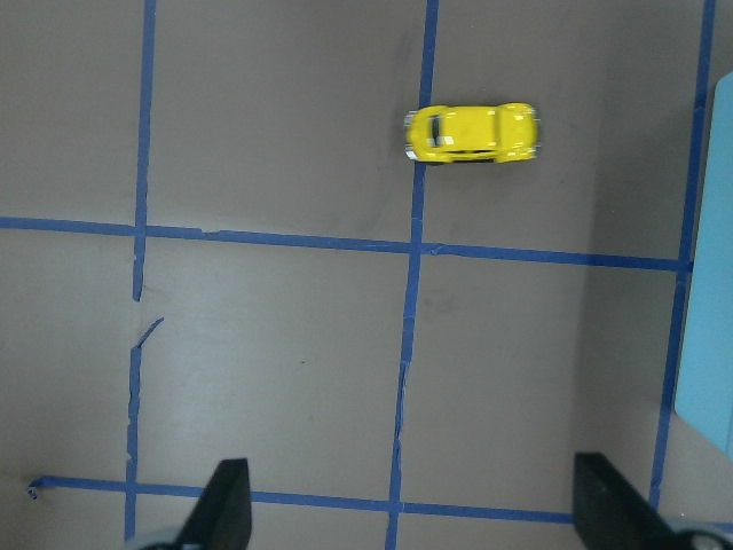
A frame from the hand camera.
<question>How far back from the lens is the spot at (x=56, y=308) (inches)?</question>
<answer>The camera is 19.0 inches from the spot at (x=56, y=308).</answer>
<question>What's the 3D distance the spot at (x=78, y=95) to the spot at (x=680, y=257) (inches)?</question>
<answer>My estimate is 21.6 inches.</answer>
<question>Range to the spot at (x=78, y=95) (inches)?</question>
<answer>I'd say 18.3 inches.</answer>
